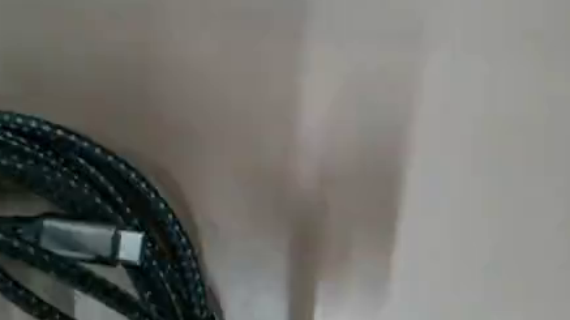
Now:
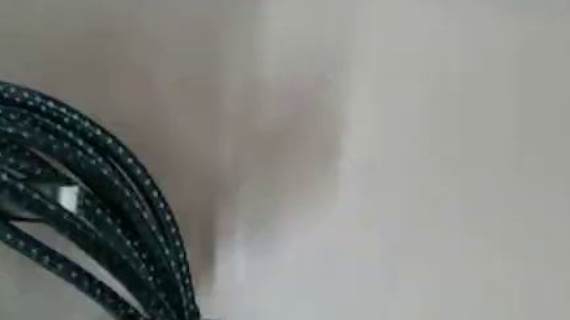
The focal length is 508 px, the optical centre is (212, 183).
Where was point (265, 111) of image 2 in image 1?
[340, 175]
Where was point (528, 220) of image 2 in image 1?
out of view
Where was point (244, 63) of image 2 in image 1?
[318, 120]
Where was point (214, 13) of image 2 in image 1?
[286, 64]
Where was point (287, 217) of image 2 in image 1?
[359, 294]
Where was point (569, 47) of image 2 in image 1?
out of view
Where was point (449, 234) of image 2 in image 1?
[548, 318]
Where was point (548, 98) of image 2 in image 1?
out of view
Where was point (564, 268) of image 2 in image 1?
out of view
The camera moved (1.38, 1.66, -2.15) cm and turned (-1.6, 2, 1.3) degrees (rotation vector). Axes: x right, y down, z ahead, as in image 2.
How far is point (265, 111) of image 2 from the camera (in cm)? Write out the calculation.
Same point in image 1: (340, 175)
Lens distortion: small
Corrected for the turn = (340, 175) rotated by (1.6, -2, -1.3) degrees = (321, 158)
Parallax in x = 321 − 265 = 56 px
Pixels from centre = 321 − 212 = 109 px
Depth = (focal length × move right − pixels from centre × move ahead) / parallax = (508 × 1.38 − 109 × (-2.15)) / 56 = (701.04 − (-234.35)) / 56 = 935.39 / 56 = 16.7 cm
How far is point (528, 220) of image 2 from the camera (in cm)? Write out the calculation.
Same point in image 1: out of view, so can't triangulate
Depth ≈ 17.6 cm
